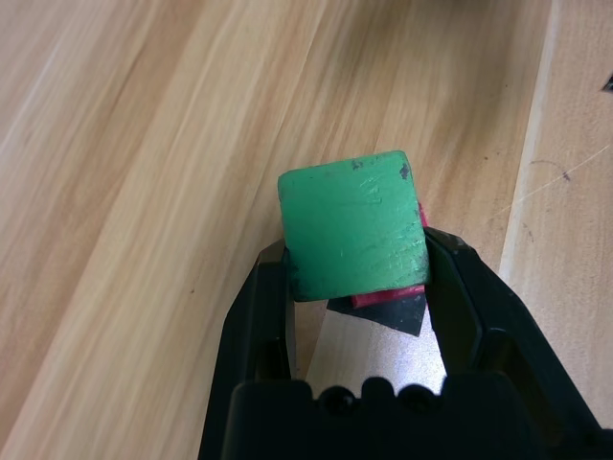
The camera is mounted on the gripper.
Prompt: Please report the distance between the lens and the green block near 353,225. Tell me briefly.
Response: 11.6 centimeters, roughly.

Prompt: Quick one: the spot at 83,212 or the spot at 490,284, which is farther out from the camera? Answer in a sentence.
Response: I think the spot at 83,212.

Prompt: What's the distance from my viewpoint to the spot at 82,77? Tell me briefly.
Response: Maybe 23.8 centimeters.

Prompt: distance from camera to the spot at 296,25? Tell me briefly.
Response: 23.8 centimeters, roughly.

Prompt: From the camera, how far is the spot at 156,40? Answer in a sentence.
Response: I'd estimate 24.1 centimeters.

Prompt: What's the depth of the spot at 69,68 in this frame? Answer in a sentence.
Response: The spot at 69,68 sits about 24.0 centimeters away.

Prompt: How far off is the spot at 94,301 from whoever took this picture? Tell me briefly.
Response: 20.6 centimeters, roughly.

